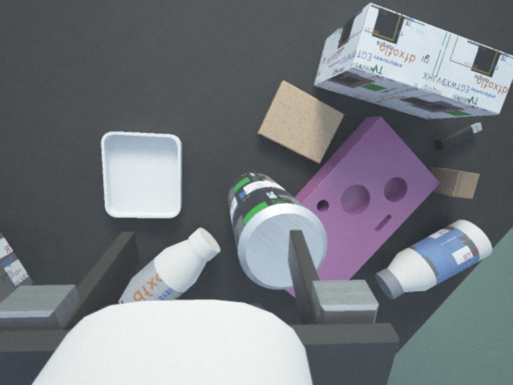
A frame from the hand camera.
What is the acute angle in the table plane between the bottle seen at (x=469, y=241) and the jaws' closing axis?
27 degrees
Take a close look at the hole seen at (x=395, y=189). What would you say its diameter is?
2.6 cm
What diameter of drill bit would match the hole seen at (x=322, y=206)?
1.3 cm
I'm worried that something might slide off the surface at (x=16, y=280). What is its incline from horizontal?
90 degrees
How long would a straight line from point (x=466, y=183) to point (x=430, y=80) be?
13.0 cm
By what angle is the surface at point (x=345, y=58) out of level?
90 degrees
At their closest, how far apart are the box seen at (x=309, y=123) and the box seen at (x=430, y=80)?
1.2 cm
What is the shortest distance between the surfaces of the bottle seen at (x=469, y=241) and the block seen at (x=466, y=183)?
3.2 cm
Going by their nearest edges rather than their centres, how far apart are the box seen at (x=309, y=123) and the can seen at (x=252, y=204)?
3.3 cm
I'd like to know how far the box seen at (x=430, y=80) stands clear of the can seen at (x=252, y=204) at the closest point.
9.9 cm
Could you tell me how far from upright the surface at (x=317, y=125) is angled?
90 degrees
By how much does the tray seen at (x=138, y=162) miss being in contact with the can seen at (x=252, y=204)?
4.5 cm
